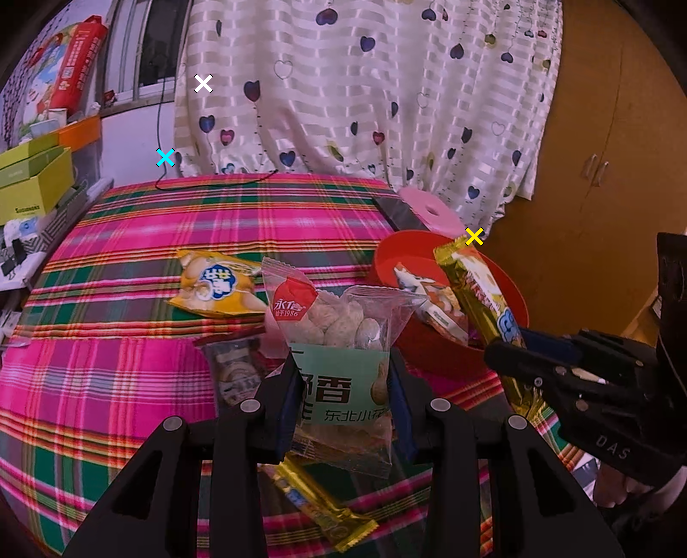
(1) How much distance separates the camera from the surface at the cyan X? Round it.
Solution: About 56 cm.
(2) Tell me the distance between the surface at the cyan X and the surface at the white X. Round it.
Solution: Roughly 26 cm.
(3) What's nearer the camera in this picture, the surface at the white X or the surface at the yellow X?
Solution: That would be the surface at the white X.
